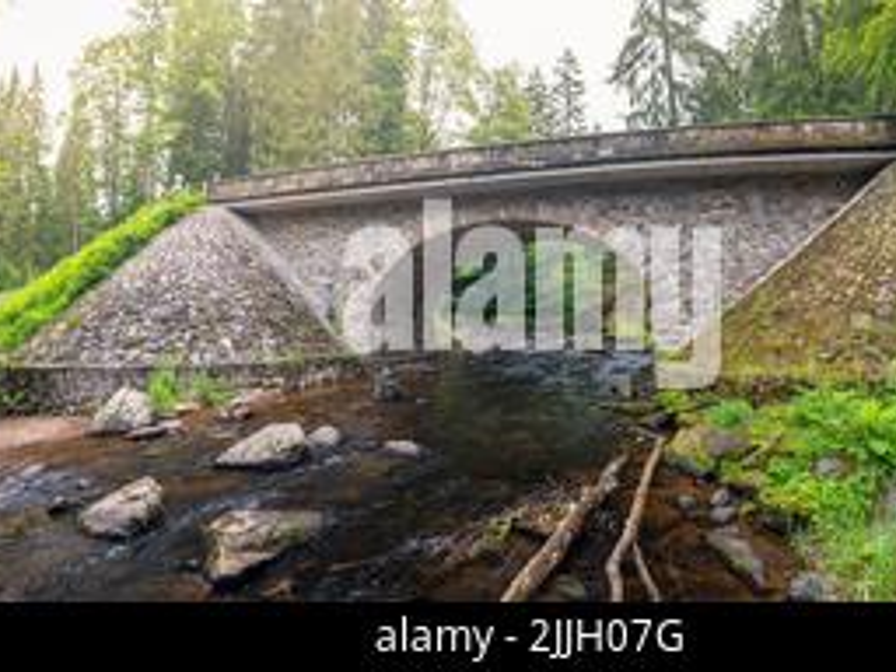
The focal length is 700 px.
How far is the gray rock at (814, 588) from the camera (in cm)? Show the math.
Edges: (787, 589), (834, 589)
Physical span ≈ 36.1 cm
Span in the image = 834 - 787 = 47 px
Depth = focal length × physical span / span in the image = 700 × 36.1 / 47 = 537.7 cm
